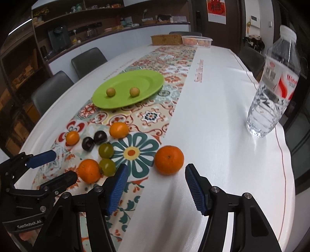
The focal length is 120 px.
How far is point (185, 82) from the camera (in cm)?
32.8
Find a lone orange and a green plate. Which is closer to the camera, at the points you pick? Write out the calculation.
Lone orange: at (169, 159), depth ~ 14.8 cm
Green plate: at (135, 79), depth ~ 36.5 cm
Comparison: 14.8 < 36.5
Answer: lone orange
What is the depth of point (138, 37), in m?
1.532
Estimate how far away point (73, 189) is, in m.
0.159
